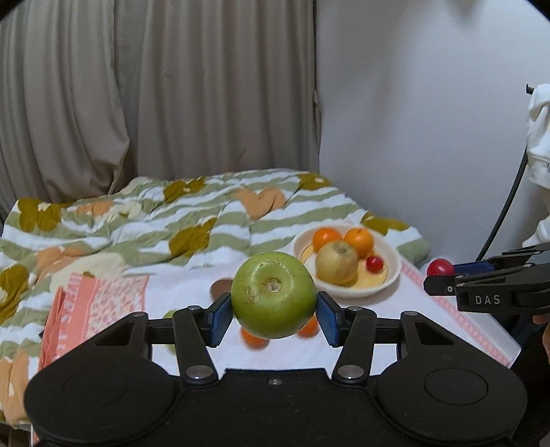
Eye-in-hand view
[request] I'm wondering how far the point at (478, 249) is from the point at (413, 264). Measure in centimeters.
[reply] ~29.6 cm
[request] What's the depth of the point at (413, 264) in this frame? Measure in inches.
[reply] ~26.9 in
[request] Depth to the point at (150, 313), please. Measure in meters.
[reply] ~0.356 m
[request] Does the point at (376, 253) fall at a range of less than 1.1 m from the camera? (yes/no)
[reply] yes
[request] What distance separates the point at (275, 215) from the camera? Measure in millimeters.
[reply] ~999 mm
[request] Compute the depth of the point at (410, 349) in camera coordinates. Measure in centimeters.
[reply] ~7.1 cm
